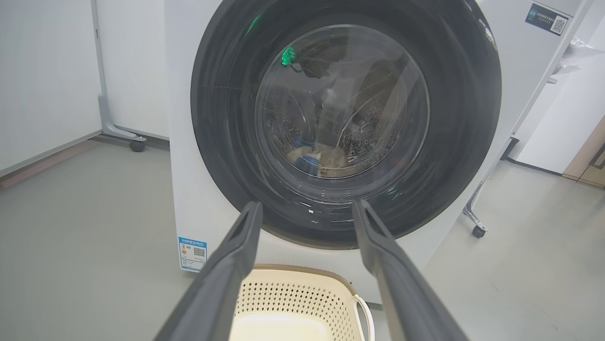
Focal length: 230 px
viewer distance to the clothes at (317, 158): 38.9 centimeters
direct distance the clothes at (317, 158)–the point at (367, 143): 8.5 centimeters
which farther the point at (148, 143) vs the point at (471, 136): the point at (148, 143)
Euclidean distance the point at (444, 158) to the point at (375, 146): 10.9 centimeters
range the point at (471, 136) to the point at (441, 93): 8.1 centimeters
